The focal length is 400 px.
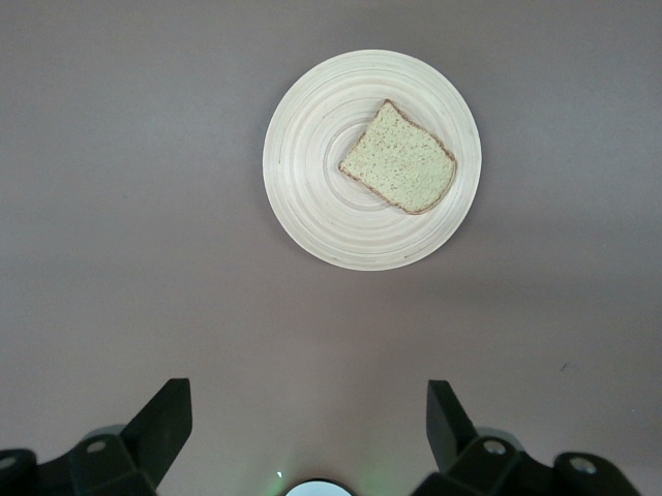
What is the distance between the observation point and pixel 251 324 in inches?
25.97

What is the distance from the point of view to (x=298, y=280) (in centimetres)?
64.2

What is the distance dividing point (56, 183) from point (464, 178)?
2.052ft

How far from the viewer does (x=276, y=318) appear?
25.81 inches

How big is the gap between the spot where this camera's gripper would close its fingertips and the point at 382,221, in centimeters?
45.5

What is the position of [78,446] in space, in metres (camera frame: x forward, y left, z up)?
(0.105, 0.068, -0.052)

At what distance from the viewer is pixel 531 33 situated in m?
0.55

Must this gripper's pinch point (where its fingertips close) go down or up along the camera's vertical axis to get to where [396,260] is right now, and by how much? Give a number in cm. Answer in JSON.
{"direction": "up", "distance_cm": 5.0}

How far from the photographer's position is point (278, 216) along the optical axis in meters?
0.60

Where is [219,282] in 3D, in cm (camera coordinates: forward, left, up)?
(64.9, 18.5, -4.9)

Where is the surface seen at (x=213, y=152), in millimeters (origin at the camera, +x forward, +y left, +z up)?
(608, 183, 152)

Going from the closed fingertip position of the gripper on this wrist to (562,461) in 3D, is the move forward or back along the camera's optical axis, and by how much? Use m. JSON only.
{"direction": "back", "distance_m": 0.065}

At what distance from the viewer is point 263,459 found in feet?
2.33

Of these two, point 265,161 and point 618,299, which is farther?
point 618,299

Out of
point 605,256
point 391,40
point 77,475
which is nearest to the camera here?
point 77,475

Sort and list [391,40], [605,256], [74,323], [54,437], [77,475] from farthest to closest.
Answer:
[54,437]
[74,323]
[605,256]
[391,40]
[77,475]

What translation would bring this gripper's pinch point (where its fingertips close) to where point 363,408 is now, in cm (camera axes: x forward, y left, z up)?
(51.4, -6.0, -20.3)

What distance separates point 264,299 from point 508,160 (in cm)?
43.0

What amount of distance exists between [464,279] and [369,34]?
1.275 feet

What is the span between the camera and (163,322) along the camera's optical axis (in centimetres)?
66.8

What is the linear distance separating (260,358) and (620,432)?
2.005ft

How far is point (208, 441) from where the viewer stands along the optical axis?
710mm

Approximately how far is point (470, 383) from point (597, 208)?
0.34 metres

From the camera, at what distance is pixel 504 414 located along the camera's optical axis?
0.67m

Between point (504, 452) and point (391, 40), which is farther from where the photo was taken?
point (391, 40)

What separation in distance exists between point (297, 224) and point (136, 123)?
0.29 meters

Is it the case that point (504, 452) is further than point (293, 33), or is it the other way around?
point (293, 33)
